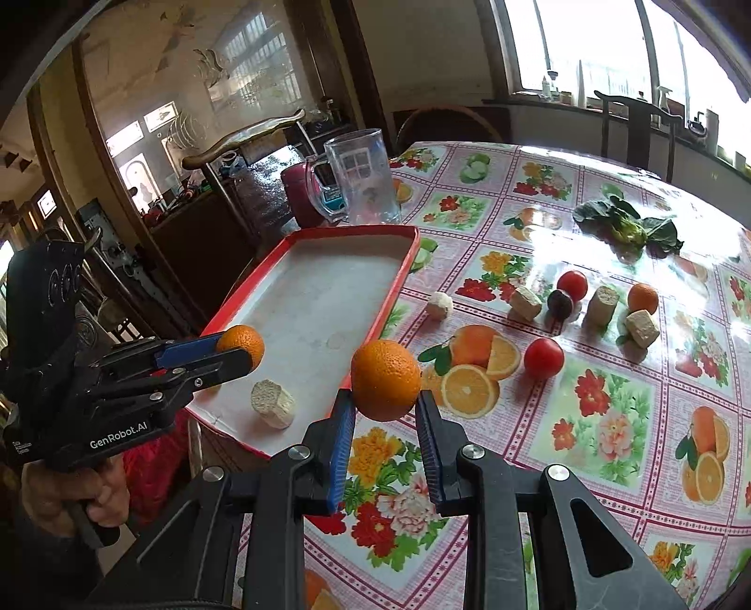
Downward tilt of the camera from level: 42°
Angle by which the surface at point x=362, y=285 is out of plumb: 90°
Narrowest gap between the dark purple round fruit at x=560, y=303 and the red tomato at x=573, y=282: 0.4 inches
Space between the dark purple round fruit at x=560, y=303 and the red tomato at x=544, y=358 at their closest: 2.0 inches
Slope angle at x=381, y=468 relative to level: 0°
